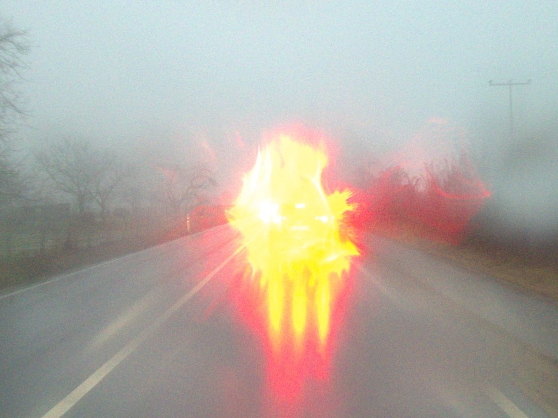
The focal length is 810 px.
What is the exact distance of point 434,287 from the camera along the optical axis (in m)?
16.5

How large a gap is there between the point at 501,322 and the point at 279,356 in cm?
485

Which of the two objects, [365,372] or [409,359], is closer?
[365,372]

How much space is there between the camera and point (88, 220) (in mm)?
34004

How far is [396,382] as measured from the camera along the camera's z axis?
7048 mm

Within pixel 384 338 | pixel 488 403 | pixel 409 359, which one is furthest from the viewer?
pixel 384 338

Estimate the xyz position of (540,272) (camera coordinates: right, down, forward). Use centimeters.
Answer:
(629, 147, 1938)

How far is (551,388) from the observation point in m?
7.24

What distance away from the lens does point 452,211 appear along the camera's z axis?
37.7 meters

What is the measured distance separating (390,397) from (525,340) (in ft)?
13.3

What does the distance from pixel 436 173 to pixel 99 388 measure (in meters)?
33.7

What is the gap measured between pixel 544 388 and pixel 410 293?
7.75 meters

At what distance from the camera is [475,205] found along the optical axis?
1145 inches

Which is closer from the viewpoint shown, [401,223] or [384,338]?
[384,338]

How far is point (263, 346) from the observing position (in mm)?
8874

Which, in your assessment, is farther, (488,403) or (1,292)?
(1,292)

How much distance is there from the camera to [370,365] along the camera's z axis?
297 inches

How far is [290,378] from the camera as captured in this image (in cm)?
722

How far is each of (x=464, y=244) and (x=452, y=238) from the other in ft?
2.19

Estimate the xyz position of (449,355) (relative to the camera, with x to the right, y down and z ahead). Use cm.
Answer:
(176, 145, 834)

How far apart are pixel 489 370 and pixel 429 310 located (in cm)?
494

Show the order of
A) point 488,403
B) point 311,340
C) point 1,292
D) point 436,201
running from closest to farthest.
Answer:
1. point 488,403
2. point 1,292
3. point 311,340
4. point 436,201

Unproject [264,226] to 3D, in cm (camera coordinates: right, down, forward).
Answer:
(-39, 44, 2188)
